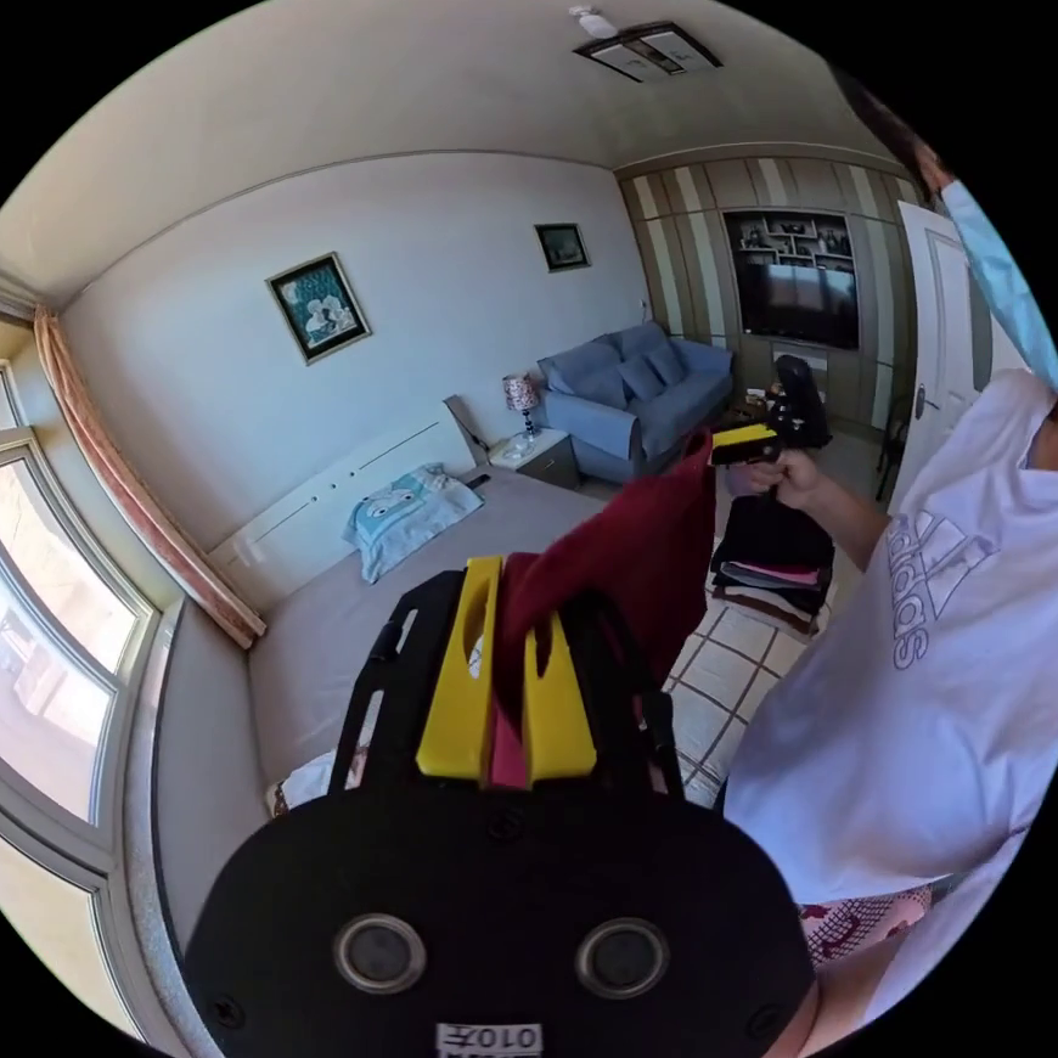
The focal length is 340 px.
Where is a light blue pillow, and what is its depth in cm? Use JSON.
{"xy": [395, 522], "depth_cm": 198.4}
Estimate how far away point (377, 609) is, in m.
1.655
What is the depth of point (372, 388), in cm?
204.9
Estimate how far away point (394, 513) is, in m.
2.022
